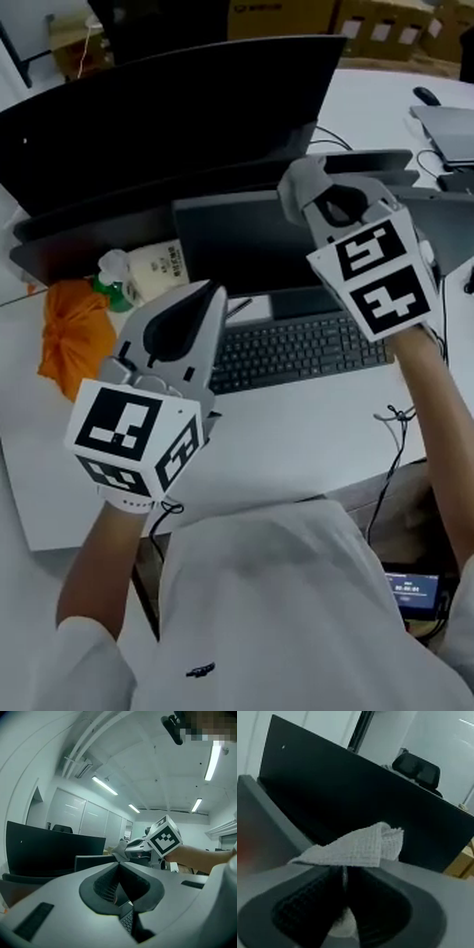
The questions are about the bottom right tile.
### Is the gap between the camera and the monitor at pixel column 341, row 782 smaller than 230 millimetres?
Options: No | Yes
No

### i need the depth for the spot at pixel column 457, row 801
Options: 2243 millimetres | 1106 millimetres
2243 millimetres

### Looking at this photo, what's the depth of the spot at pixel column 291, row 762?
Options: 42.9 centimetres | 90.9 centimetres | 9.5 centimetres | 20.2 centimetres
42.9 centimetres

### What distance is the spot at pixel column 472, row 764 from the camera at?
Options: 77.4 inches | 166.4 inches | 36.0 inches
77.4 inches

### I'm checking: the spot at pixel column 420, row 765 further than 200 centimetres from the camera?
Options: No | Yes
No

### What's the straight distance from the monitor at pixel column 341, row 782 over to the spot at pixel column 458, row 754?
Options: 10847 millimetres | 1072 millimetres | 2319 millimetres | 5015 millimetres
2319 millimetres

